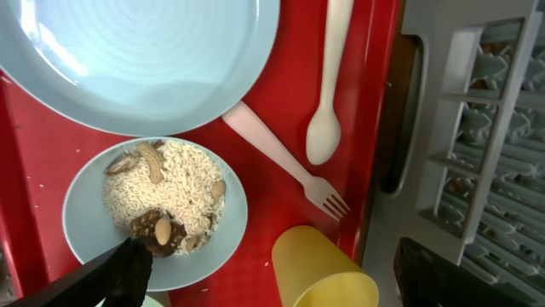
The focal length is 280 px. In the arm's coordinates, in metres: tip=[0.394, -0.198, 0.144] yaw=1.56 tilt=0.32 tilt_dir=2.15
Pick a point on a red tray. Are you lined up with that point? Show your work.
Red tray: at (49, 145)
Where the gripper would land: (225, 147)
Error right in the image ~ -0.126 m
Error up in the image ~ 0.010 m
Image right, in the arm's axes = (cos(yaw), sin(yaw)) = (cos(1.56), sin(1.56)) = (0.011, 1.000)
Image up, in the arm's axes = (-sin(yaw), cos(yaw)) = (-1.000, 0.011)
Move = error right * image right + error up * image up = -0.126 * (0.011, 1.000) + 0.010 * (-1.000, 0.011) = (-0.011, -0.126) m
Goal = tip + move = (0.394, -0.198) + (-0.011, -0.126) = (0.383, -0.324) m
Distance to move = sqrt((-0.011)**2 + (-0.126)**2) = 0.126 m
Lined up (within 0.02 m)? 0.126 >= 0.02, so no
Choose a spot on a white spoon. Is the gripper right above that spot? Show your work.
White spoon: at (324, 126)
Where the gripper would land: (225, 147)
Error right in the image ~ 0.087 m
Error up in the image ~ 0.016 m
Image right, in the arm's axes = (cos(yaw), sin(yaw)) = (cos(1.56), sin(1.56)) = (0.011, 1.000)
Image up, in the arm's axes = (-sin(yaw), cos(yaw)) = (-1.000, 0.011)
Move = error right * image right + error up * image up = 0.087 * (0.011, 1.000) + 0.016 * (-1.000, 0.011) = (-0.015, 0.087) m
Goal = tip + move = (0.394, -0.198) + (-0.015, 0.087) = (0.379, -0.111) m
Distance to move = sqrt((-0.015)**2 + 0.087**2) = 0.088 m
Lined up (within 0.02 m)? 0.088 >= 0.02, so no
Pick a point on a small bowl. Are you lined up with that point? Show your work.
Small bowl: at (94, 234)
Where the gripper would land: (225, 147)
Error right in the image ~ -0.098 m
Error up in the image ~ -0.052 m
Image right, in the arm's axes = (cos(yaw), sin(yaw)) = (cos(1.56), sin(1.56)) = (0.011, 1.000)
Image up, in the arm's axes = (-sin(yaw), cos(yaw)) = (-1.000, 0.011)
Move = error right * image right + error up * image up = -0.098 * (0.011, 1.000) + (-0.052) * (-1.000, 0.011) = (0.051, -0.099) m
Goal = tip + move = (0.394, -0.198) + (0.051, -0.099) = (0.445, -0.297) m
Distance to move = sqrt(0.051**2 + (-0.099)**2) = 0.111 m
Lined up (within 0.02 m)? 0.111 >= 0.02, so no
